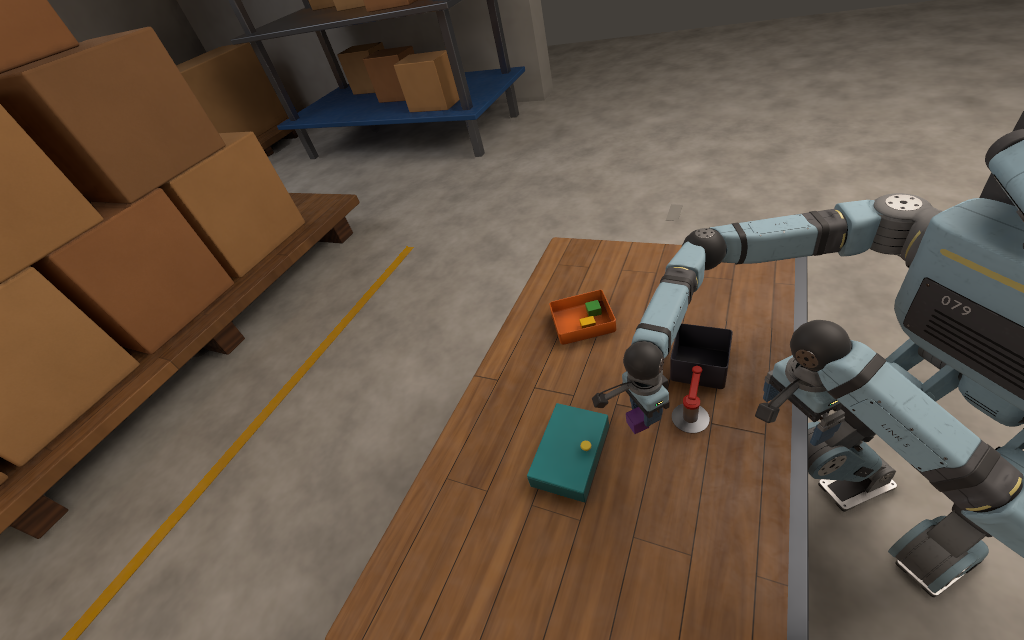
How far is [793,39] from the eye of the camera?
5137mm

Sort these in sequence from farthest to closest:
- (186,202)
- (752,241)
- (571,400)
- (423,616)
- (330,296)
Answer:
(330,296), (186,202), (571,400), (752,241), (423,616)

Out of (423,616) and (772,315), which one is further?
(772,315)

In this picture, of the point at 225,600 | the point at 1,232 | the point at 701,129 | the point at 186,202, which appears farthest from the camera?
the point at 701,129

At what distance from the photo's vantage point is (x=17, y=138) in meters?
2.168

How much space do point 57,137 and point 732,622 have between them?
344.9 cm

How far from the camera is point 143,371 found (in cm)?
269.6

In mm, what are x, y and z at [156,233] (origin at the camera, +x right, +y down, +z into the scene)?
(-2031, -494, 2723)

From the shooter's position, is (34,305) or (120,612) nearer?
(120,612)

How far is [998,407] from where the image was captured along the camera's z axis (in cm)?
114.8

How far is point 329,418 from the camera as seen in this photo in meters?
2.554

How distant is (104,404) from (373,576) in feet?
7.794

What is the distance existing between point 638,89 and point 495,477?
4.938m

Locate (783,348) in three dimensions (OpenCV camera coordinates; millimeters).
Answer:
(746, 78, 1310)

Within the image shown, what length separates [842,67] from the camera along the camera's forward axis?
438.3cm

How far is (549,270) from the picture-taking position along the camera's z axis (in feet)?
5.831

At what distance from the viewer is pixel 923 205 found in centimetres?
103.9

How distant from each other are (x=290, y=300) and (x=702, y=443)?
3.133m

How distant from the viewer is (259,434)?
2574mm

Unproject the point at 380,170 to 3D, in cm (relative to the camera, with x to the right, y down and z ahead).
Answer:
(-134.4, -152.8, 487.2)

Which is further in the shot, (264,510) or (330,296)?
(330,296)

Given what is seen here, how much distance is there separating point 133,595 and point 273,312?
183.3 cm

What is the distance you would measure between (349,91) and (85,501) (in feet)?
15.828
